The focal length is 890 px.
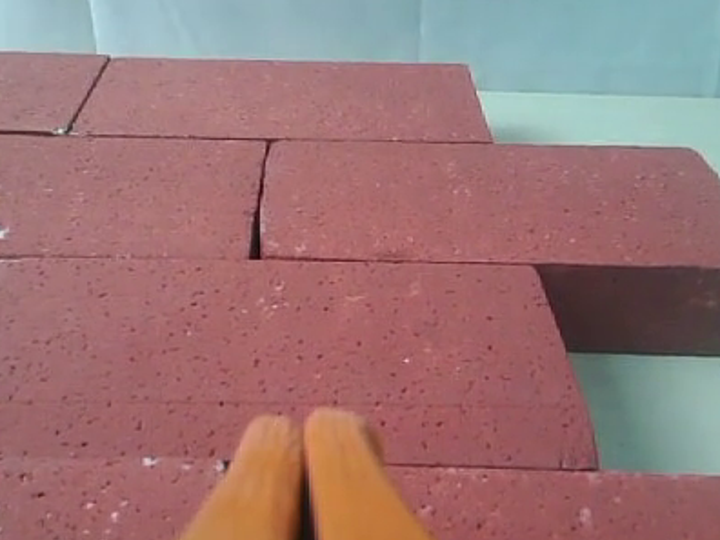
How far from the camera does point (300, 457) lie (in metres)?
0.101

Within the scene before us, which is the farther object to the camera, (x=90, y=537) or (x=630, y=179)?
(x=630, y=179)

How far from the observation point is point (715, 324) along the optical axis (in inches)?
16.66

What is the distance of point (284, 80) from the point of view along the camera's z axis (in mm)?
564

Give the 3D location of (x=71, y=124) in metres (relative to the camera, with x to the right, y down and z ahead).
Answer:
(-0.165, -0.083, 0.503)

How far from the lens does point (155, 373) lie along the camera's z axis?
1.086ft

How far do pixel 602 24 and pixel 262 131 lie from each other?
0.300 metres

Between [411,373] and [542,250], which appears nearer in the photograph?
[411,373]

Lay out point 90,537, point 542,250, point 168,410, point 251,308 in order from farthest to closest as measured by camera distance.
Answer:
point 542,250
point 251,308
point 168,410
point 90,537

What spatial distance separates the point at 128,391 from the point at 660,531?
7.20 inches

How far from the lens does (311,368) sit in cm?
33.8

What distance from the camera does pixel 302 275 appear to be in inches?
15.23

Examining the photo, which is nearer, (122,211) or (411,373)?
(411,373)

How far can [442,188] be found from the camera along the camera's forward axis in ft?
1.495

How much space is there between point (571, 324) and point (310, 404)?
15.5cm

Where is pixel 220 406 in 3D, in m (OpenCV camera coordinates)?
(-0.050, 0.049, 0.318)

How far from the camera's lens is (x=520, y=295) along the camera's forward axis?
381mm

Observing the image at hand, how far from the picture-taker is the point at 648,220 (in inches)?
17.17

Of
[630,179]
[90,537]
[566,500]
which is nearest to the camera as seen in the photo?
[90,537]

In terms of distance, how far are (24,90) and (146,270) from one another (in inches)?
8.61

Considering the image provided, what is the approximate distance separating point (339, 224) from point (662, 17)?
367 millimetres

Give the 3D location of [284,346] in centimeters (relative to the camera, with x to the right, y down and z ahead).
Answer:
(-2.9, 3.0, 34.7)
